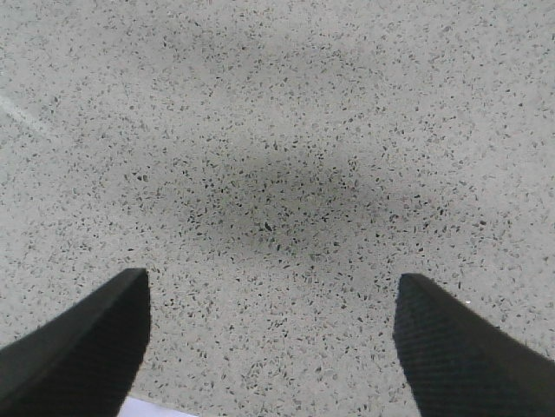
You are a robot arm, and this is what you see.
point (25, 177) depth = 27.0 cm
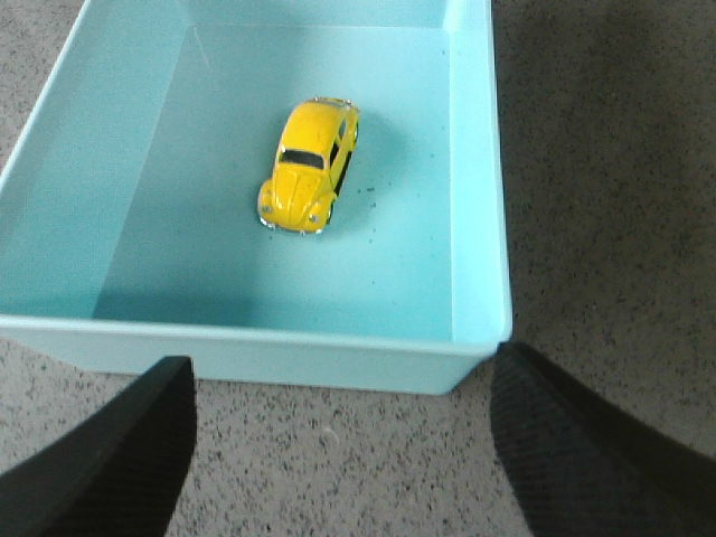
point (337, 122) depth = 35.2 cm
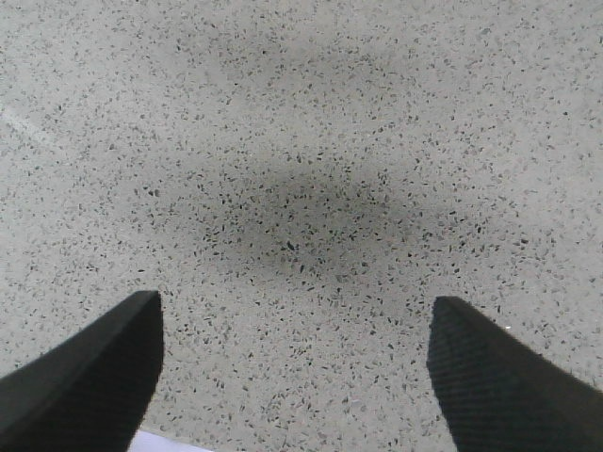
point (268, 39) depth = 28.0 cm
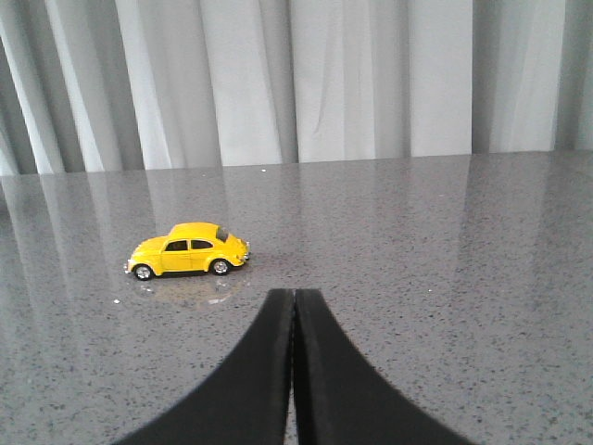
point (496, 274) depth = 38.4 cm
